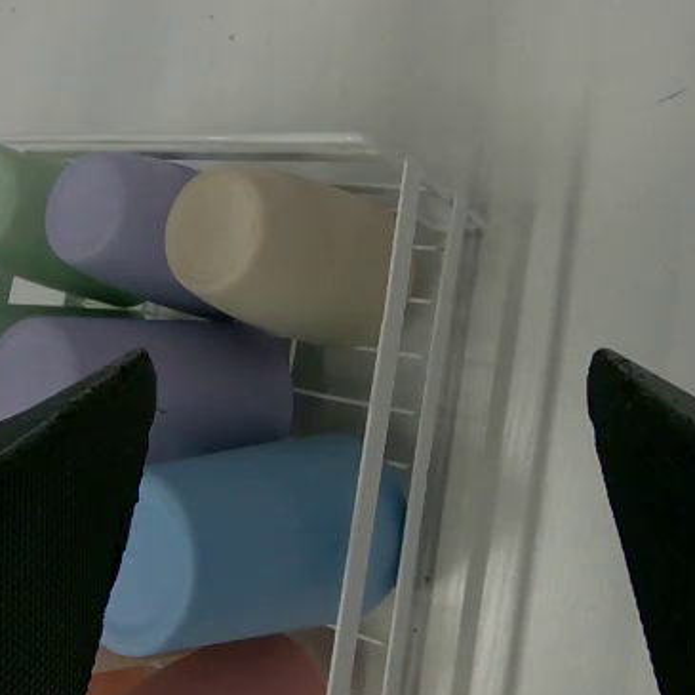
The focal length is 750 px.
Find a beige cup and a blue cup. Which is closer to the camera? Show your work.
Beige cup: at (286, 250), depth ~ 28.4 cm
Blue cup: at (235, 555), depth ~ 25.5 cm
Comparison: 25.5 < 28.4
Closer: blue cup
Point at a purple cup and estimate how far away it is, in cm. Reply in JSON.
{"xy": [221, 372], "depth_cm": 34.9}
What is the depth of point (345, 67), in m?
0.470
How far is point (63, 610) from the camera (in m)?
0.105
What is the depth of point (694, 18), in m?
0.371
